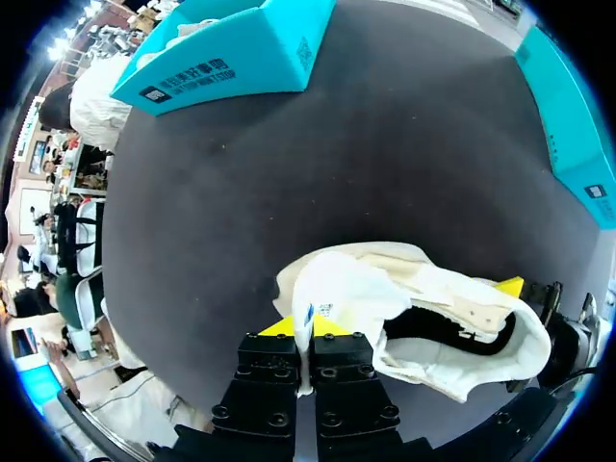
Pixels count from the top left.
Please tell me the depth of pixel (222, 369) as seen from the camera. In centimetres, please. Number only.
=> 26.1
Which lies at a shorter distance from the camera: pixel (242, 284) or pixel (142, 270)?
=> pixel (242, 284)
What is the distance between the camera and pixel (201, 355)? In centimetres, please. Number only.
=> 27.2
Depth estimate for pixel (391, 115), please. In centimetres, please. Number only.
=> 19.2
I'm checking: pixel (224, 153) further than 53 centimetres from the camera? (Y/N)
=> N
In this picture, how far from the camera is pixel (335, 240)? In centimetres, please. Number only.
=> 21.3
Judging from the image, how far is pixel (222, 369) from pixel (242, 284)? In centimetres, please. Number only.
=> 16.7
